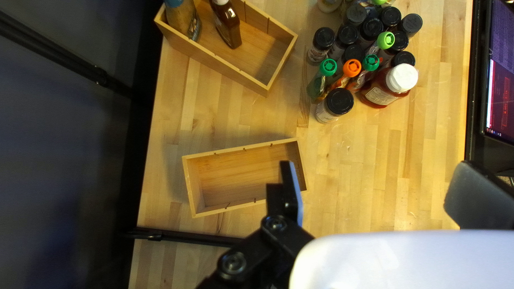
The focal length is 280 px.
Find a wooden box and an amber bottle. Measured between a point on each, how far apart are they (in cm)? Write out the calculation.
Wooden box: pixel (229, 174), depth ~ 67.0 cm
Amber bottle: pixel (225, 16), depth ~ 56.1 cm
Offset across the image ~ 32.3 cm
Depth offset = 67.0 - 56.1 = 10.9 cm
Straight-line distance = sqrt(offset across the image**2 + depth offset**2) = sqrt(32.3**2 + 10.9**2) = 34.1 cm
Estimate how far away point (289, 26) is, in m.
0.704
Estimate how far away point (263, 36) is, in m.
0.693
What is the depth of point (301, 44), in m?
0.701
